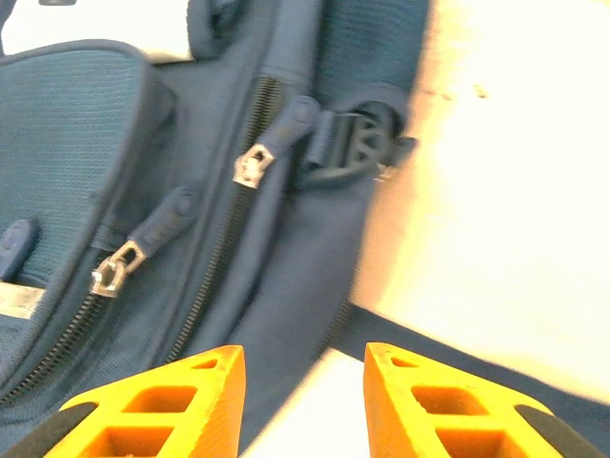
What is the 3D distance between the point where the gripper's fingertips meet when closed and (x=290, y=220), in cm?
8.8

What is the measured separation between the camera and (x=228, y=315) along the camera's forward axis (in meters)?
0.163

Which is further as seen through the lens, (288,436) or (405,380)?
(288,436)

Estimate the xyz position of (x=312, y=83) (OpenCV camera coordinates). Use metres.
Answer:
(0.002, -0.068, 0.174)

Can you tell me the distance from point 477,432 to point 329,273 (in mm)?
105

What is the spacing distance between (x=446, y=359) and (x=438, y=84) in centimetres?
14.4

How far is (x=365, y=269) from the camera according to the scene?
0.189 metres

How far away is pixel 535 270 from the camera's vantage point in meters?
0.163

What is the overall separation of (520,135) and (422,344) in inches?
4.43

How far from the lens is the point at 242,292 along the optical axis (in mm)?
164

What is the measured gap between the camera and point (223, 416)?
0.074 m

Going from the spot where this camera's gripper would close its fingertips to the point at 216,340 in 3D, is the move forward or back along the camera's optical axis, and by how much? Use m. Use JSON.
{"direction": "forward", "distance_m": 0.069}

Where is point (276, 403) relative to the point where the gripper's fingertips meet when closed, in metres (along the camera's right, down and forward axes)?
(-0.016, 0.049, 0.086)

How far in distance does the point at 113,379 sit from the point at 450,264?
0.527 ft

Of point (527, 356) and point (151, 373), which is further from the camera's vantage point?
point (527, 356)

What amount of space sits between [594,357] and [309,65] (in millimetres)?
173

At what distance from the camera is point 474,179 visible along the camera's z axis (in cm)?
18.4

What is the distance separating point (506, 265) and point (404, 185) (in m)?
0.062

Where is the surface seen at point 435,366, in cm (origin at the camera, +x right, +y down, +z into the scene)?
(2.7, 2.9, 7.9)

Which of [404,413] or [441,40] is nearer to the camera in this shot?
[404,413]

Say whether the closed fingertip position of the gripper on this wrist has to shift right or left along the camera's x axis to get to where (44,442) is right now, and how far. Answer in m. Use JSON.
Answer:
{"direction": "left", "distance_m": 0.040}

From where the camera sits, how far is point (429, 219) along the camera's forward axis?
7.30 inches

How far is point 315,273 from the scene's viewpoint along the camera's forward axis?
0.529ft

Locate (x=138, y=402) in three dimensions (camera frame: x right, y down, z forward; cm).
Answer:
(-3.1, 3.2, 6.9)

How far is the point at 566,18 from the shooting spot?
19.0 cm
